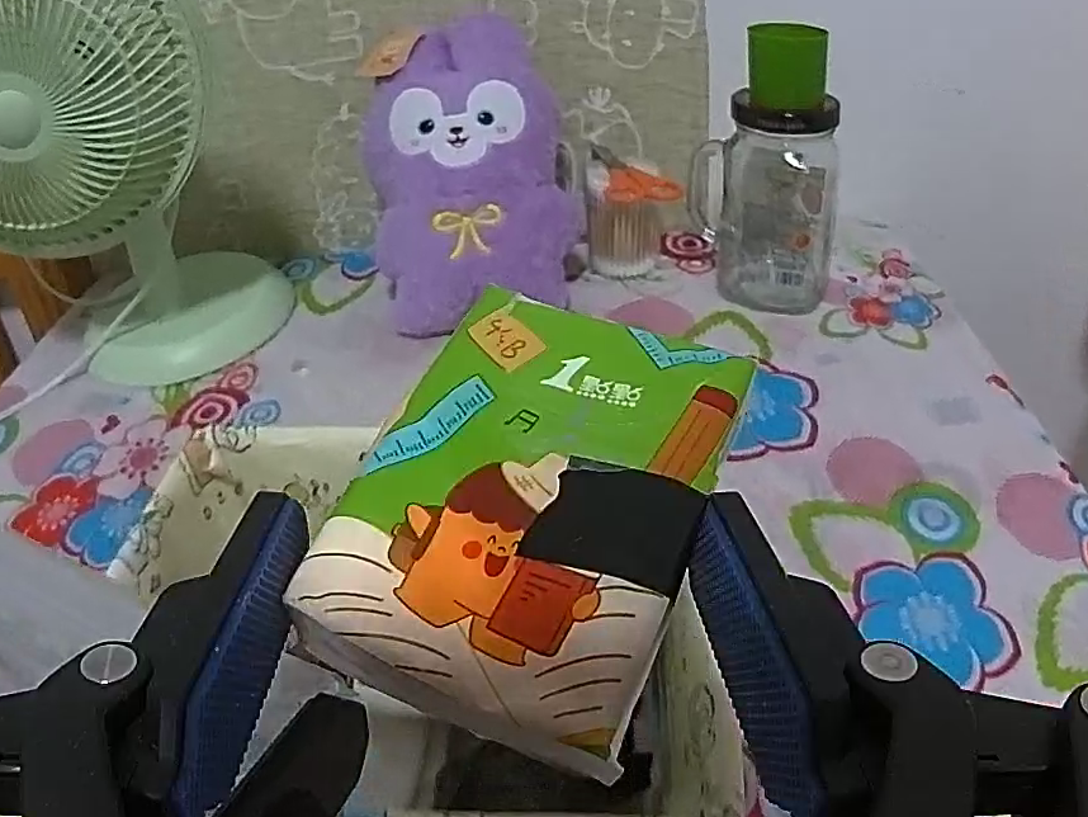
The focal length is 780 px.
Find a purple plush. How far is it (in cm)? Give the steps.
Position in the image: (464, 130)
Edge pixels: (377, 191), (556, 150)
Size in the image = √((556 − 377)² + (191 − 150)²) = 184 px
Real size ≈ 12.3 cm
Depth = focal length × real size ÷ size in the image = 780 × 12.3 ÷ 184 = 52.1 cm
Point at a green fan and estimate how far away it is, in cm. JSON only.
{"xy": [42, 67], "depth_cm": 35.4}
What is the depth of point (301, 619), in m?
0.104
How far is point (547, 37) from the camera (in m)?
0.559
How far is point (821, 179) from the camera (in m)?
0.456
